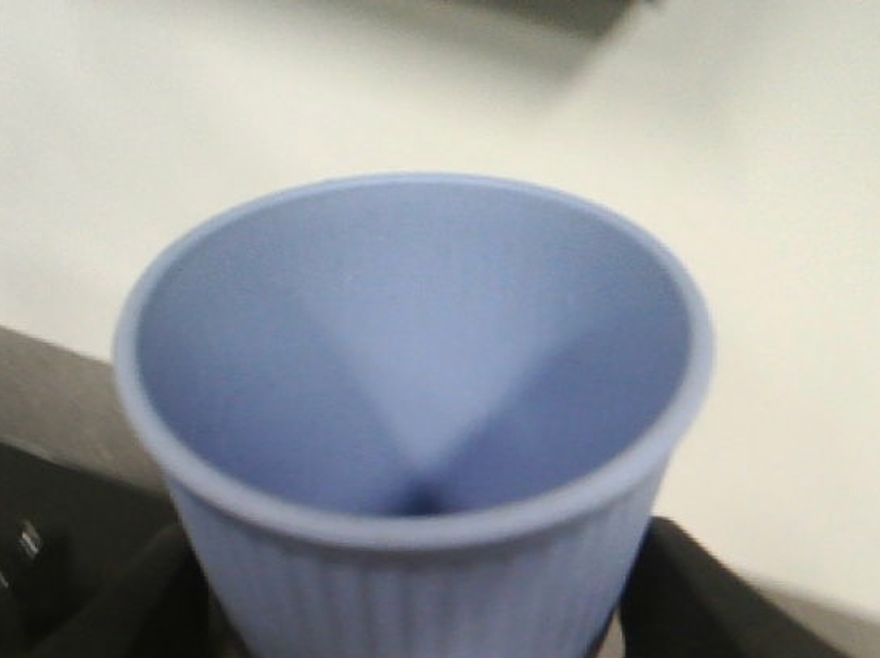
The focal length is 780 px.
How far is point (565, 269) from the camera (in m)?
0.15
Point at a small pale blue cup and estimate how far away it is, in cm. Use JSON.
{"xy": [411, 391], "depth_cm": 17.2}
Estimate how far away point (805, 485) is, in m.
0.50
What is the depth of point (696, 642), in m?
0.10
